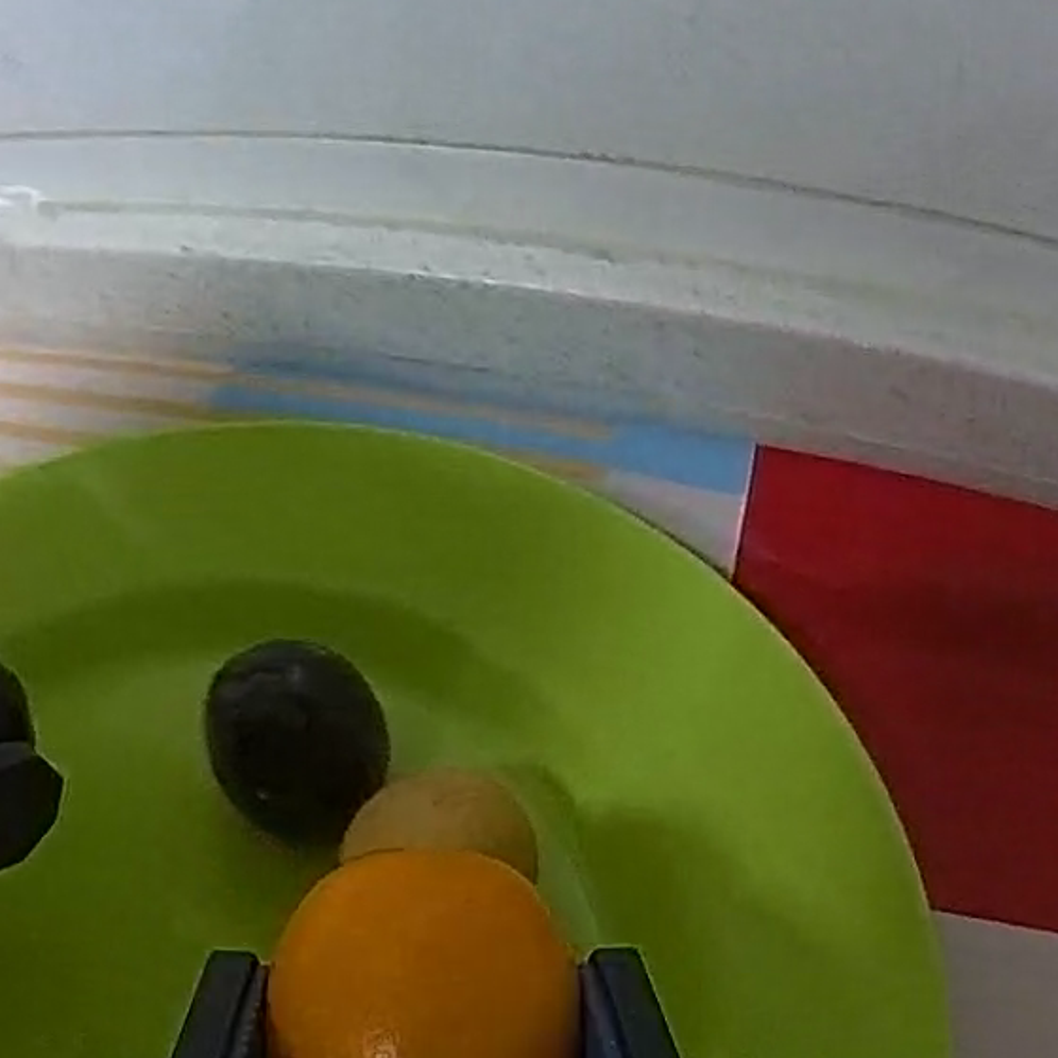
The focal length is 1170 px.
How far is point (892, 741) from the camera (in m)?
0.179
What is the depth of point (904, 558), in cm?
19.0
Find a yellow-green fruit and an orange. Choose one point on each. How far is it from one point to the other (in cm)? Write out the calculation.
Yellow-green fruit: at (441, 807), depth ≈ 14.7 cm
Orange: at (420, 977), depth ≈ 10.2 cm
Gap across the image ≈ 1.0 cm
Depth gap = 14.7 − 10.2 = 4.5 cm
Straight-line distance = √(gap across the image² + depth gap²) = √(1.0² + 4.5²) = 4.6 cm
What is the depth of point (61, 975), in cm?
17.3
